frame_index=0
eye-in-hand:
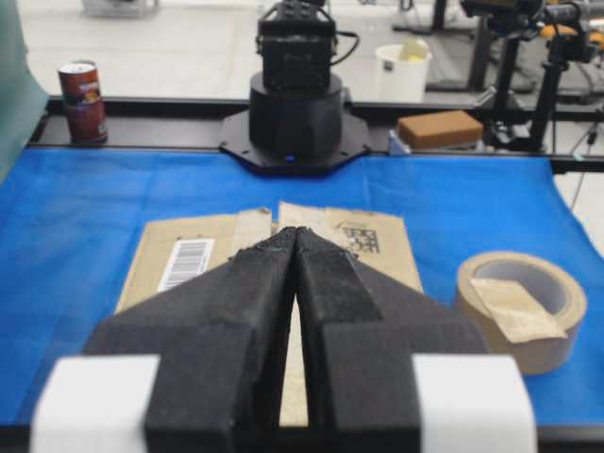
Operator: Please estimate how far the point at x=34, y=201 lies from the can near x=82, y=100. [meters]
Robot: 0.184 meters
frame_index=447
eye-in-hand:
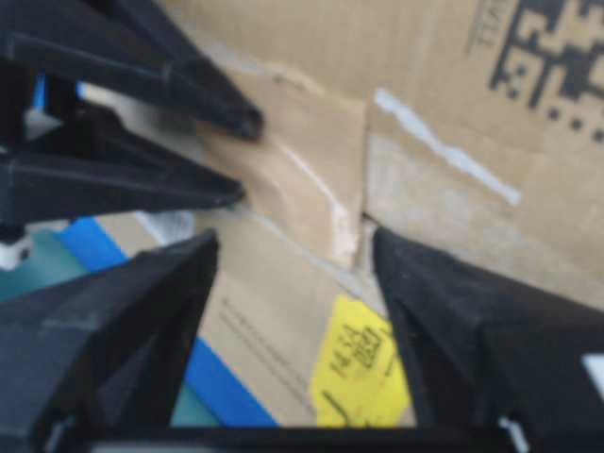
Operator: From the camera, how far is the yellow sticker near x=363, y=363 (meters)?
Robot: 0.169 meters
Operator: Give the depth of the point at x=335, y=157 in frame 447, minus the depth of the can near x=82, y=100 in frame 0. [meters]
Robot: -0.670 meters
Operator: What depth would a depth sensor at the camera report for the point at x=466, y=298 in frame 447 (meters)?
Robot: 0.090 meters
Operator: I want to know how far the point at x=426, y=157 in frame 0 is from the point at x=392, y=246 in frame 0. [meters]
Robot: 0.365 meters
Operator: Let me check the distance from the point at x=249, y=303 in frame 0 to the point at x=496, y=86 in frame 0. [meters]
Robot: 0.927 meters
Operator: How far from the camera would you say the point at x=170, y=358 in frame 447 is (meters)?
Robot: 0.126 meters
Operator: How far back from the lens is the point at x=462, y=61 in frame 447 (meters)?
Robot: 0.129 meters
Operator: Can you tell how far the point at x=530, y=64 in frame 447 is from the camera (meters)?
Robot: 0.118 meters
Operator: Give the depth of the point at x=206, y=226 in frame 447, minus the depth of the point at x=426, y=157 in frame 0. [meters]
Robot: -0.576 meters
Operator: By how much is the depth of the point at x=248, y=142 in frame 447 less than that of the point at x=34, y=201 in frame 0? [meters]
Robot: 0.535 meters
